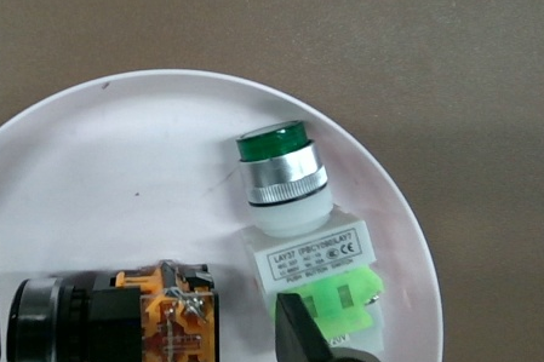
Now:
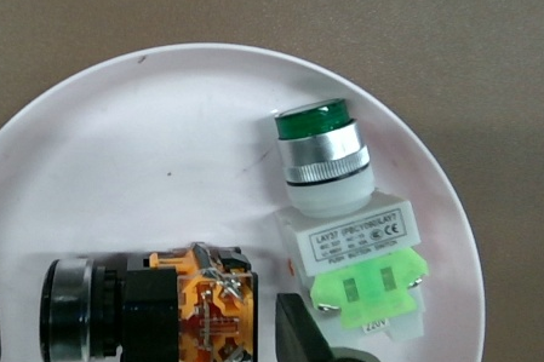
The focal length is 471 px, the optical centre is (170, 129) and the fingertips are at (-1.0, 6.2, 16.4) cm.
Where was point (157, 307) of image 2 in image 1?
[121, 325]
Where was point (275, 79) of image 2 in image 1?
[238, 101]
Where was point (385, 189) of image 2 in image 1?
[344, 207]
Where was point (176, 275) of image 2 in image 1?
[139, 294]
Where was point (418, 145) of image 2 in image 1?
[375, 166]
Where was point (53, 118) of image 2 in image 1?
[23, 141]
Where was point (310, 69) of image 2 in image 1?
[270, 93]
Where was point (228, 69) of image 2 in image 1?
[192, 93]
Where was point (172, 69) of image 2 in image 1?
[138, 93]
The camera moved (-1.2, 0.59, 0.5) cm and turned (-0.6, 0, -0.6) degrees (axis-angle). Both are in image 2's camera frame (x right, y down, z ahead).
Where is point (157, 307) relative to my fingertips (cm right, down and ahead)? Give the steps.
Same point in image 1: (121, 325)
Lens distortion: small
Without the rotation = (121, 325) rotated by (0.6, 0, 0.6) degrees = (119, 319)
Parallax in x = 119 - 157 = -38 px
Pixels from centre = 119 - 170 = -51 px
Depth = (focal length · move right - pixels from centre · move ahead) / parallax = (471 · (-1.2) - (-51) · 0.5) / (-38) = (-565.2 - (-25.5)) / (-38) = -539.7 / (-38) = 14.2 cm
Right of the camera = (x - centre x) · depth / focal length = (157 - 170) · 14.2 / 471 = -0.4 cm
Down from the camera = (y - centre y) · depth / focal length = (307 - 129) · 14.2 / 471 = 5.4 cm
From the fingertips = (right, down, depth) - fingertips = (-0.4, 5.4, 14.2) - (-1.0, 6.2, 16.4) = (0.6, -0.8, -2.2) cm
Between the fingers? maybe
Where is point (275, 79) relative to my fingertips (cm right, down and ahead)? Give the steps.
Same point in image 1: (238, 101)
Lens distortion: small
Without the rotation = (238, 101) rotated by (0.6, 0, 0.6) degrees = (238, 97)
Parallax in x = 238 - 275 = -37 px
Pixels from centre = 238 - 170 = 68 px
Depth = (focal length · move right - pixels from centre · move ahead) / parallax = (471 · (-1.2) - 68 · 0.5) / (-37) = (-565.2 - 34) / (-37) = -599.2 / (-37) = 16.2 cm
Right of the camera = (x - centre x) · depth / focal length = (275 - 170) · 16.2 / 471 = 3.6 cm
Down from the camera = (y - centre y) · depth / focal length = (79 - 129) · 16.2 / 471 = -1.7 cm
From the fingertips = (right, down, depth) - fingertips = (3.6, -1.7, 16.2) - (-1.0, 6.2, 16.4) = (4.6, -7.9, -0.2) cm
Between the fingers? no
